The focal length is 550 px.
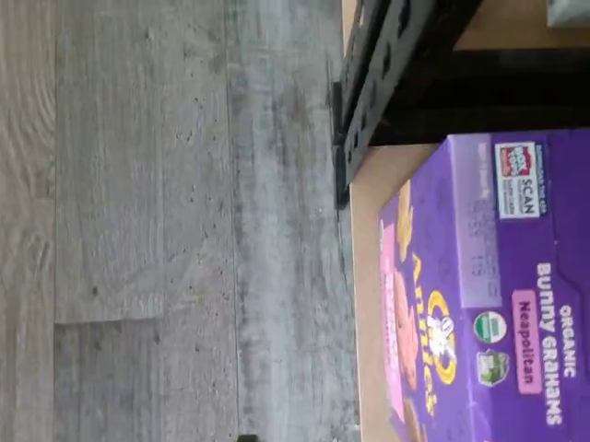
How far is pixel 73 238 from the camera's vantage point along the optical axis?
17.70 inches

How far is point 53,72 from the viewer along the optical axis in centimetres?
46.7

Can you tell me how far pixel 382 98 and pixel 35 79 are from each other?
1.144ft

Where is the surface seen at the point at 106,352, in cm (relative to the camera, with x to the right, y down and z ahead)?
(-15.4, 9.5, 43.8)

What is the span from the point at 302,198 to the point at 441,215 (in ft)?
0.874

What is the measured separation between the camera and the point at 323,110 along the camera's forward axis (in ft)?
1.549

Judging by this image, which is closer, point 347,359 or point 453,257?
point 453,257

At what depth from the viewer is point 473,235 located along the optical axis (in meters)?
0.181

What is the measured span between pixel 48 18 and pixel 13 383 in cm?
30.1

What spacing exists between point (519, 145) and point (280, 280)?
0.290 m

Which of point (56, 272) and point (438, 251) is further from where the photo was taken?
point (56, 272)

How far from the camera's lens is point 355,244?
38.5cm

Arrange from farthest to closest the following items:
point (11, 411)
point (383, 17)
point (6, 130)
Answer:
1. point (6, 130)
2. point (11, 411)
3. point (383, 17)

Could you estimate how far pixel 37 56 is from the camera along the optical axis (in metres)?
0.469

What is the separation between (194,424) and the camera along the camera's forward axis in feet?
1.418

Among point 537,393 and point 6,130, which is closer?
point 537,393

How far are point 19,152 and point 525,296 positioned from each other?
421 millimetres

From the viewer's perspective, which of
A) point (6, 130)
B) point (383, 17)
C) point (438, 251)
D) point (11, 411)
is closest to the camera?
point (438, 251)

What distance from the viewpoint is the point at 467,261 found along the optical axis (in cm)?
18.0

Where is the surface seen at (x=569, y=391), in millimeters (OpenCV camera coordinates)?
(83, 50, 174)

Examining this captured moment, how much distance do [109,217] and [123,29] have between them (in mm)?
161

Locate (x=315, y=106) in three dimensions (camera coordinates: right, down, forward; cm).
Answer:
(1.1, -10.6, 47.2)

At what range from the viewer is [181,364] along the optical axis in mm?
438
